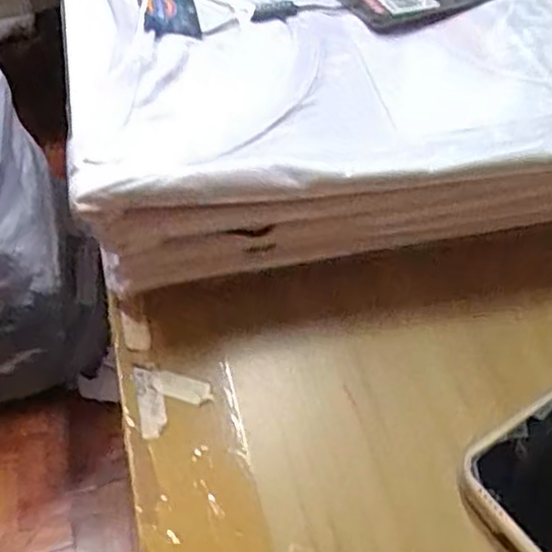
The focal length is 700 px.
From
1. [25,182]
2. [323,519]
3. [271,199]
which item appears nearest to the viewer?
[323,519]

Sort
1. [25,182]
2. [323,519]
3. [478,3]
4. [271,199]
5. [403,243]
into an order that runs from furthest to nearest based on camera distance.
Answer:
[25,182], [478,3], [403,243], [271,199], [323,519]

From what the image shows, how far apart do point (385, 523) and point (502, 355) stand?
10.5cm

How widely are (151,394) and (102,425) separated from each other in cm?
102.6

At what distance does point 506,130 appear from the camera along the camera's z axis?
0.349 meters

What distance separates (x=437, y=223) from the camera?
1.190ft

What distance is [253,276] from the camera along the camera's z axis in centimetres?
35.9

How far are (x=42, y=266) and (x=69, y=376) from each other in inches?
9.09

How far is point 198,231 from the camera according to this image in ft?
1.082

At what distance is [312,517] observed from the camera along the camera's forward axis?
0.287 m

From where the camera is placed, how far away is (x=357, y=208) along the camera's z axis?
34.0cm

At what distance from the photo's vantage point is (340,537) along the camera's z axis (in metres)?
0.283

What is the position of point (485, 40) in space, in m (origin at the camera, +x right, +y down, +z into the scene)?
(0.119, -0.134, 0.401)

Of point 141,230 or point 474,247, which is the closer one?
point 141,230

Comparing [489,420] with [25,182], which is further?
[25,182]

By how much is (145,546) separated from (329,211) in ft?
0.558

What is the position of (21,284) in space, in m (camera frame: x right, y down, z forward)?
(-0.405, 0.014, 1.130)

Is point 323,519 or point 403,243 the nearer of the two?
point 323,519

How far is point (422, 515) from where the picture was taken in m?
0.288

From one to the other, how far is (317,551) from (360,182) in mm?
163

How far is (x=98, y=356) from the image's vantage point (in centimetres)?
130.3

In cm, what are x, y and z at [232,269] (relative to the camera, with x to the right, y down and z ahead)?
(-2.2, -0.3, 35.4)

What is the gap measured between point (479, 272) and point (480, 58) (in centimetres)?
12.0
